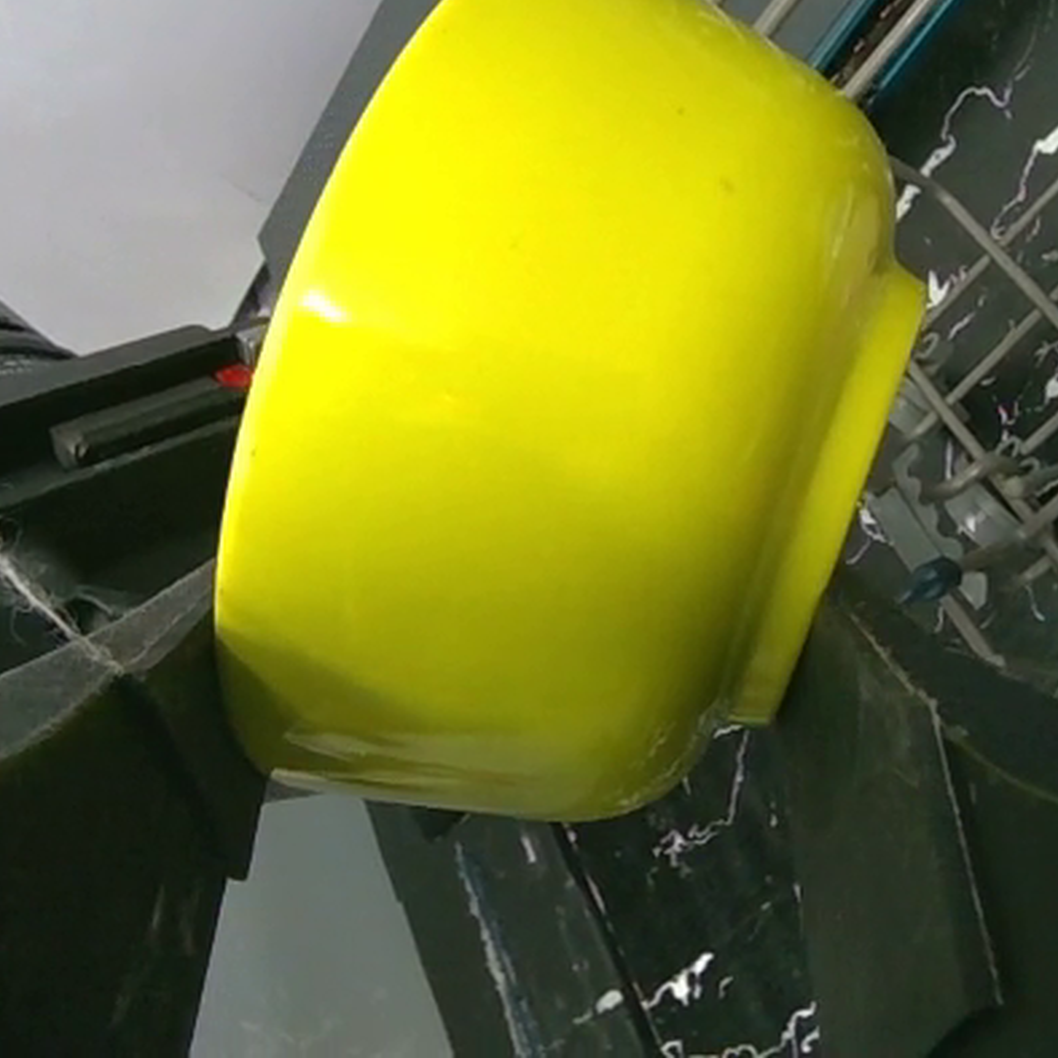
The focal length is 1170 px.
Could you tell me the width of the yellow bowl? approx. 5.9 centimeters
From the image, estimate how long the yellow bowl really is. approx. 9.0 centimeters
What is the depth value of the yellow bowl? approx. 10.3 centimeters
